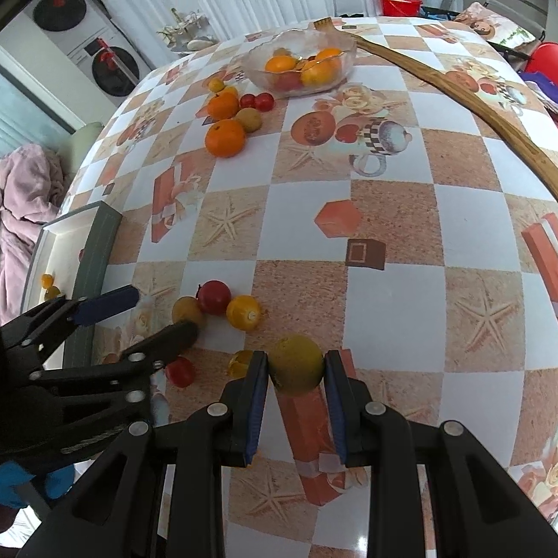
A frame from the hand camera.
closer: the long wooden stick at pixel (486, 114) or the yellow-green tomato at pixel (297, 364): The yellow-green tomato
grip width for the yellow-green tomato at pixel (297, 364): 2 centimetres
spatial distance the yellow-green tomato at pixel (297, 364) to the long wooden stick at pixel (486, 114): 27 centimetres
